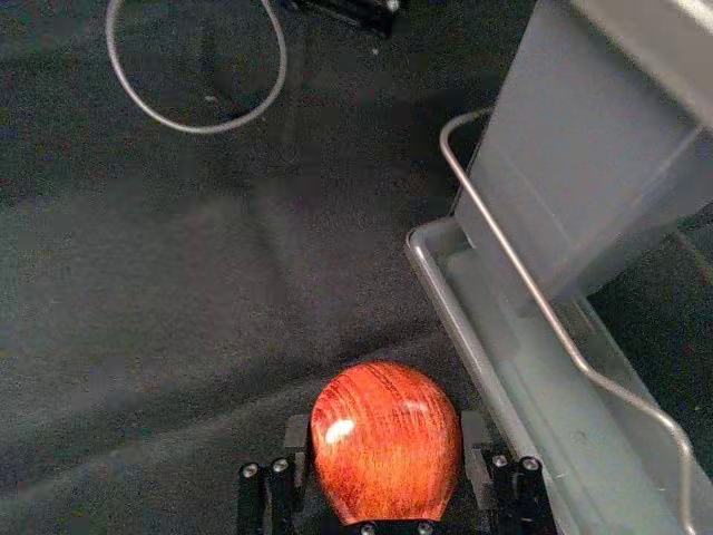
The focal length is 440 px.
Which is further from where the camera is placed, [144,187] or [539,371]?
[144,187]

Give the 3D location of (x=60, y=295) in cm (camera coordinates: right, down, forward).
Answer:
(-15.3, 1.4, 22.6)

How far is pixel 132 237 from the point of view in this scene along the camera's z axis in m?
0.241

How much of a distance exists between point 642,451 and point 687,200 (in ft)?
0.419

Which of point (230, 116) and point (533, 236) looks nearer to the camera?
point (533, 236)

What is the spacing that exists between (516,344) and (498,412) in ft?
0.123

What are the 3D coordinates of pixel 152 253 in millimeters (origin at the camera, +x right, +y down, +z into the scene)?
(-111, -8, 237)

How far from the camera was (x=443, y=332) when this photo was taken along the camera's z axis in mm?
220

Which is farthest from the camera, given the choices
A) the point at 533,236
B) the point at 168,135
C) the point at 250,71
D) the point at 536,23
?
the point at 250,71

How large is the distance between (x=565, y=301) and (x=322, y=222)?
0.132 meters

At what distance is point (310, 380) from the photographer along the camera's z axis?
0.209 meters

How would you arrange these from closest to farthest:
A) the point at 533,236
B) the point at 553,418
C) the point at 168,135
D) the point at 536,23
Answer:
1. the point at 536,23
2. the point at 533,236
3. the point at 553,418
4. the point at 168,135

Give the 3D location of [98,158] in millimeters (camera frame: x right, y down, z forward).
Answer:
(-156, -66, 264)

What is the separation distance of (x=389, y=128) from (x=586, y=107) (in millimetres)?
181

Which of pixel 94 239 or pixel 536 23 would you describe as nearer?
pixel 536 23

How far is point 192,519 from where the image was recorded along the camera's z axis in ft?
0.604

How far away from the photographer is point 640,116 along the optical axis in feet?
0.325

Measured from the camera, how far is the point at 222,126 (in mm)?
273

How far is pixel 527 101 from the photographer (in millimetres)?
131

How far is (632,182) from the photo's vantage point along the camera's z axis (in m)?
0.107

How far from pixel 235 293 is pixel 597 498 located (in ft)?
0.626

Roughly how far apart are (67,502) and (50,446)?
0.085 feet

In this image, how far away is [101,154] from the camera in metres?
0.265
